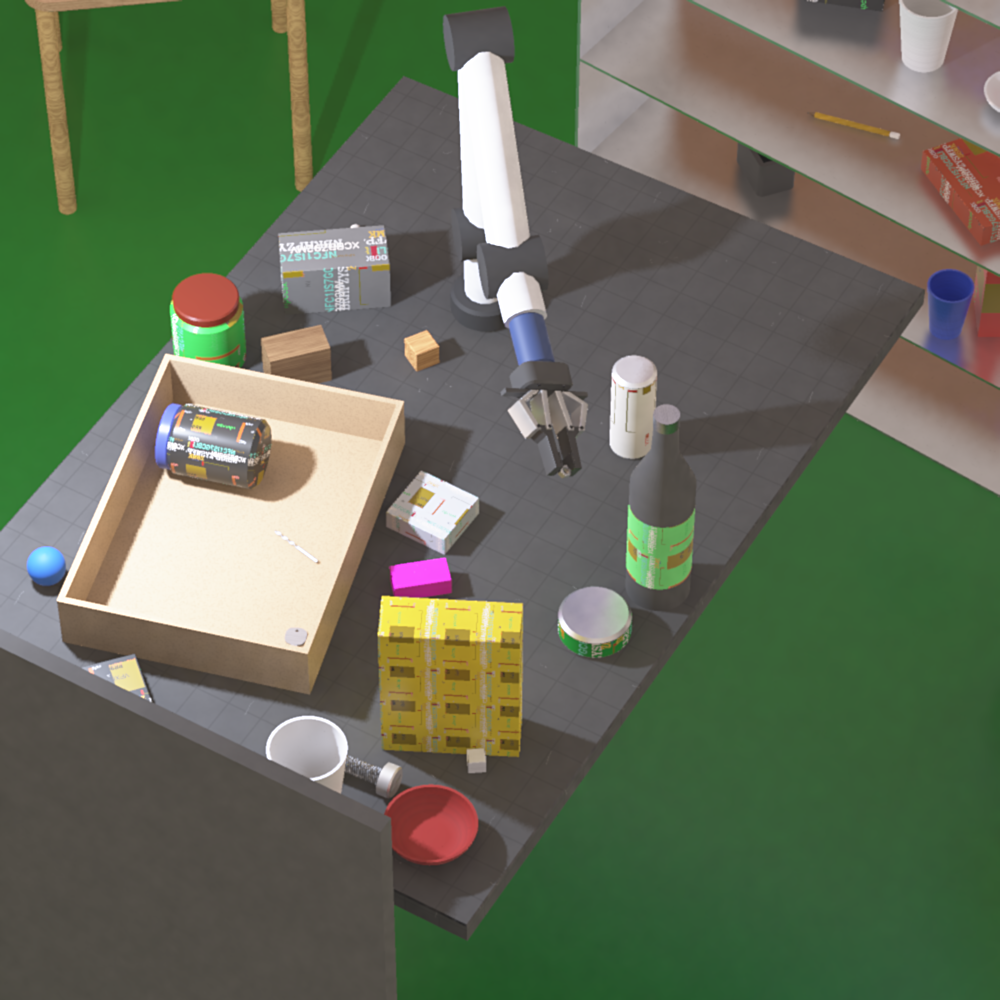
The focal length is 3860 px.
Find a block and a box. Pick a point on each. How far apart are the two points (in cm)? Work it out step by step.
Block: at (421, 579), depth ≈ 450.8 cm
Box: at (432, 512), depth ≈ 457.2 cm
Difference across the image ≈ 7.9 cm
Depth difference = 457.2 − 450.8 = 6.4 cm
Distance = √(difference across the image² + depth difference²) = √(7.9² + 6.4²) = 10.2 cm
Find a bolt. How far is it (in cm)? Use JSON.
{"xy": [376, 775], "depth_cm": 432.1}
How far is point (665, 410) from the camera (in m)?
4.311
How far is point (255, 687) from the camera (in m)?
4.435
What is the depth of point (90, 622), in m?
4.436
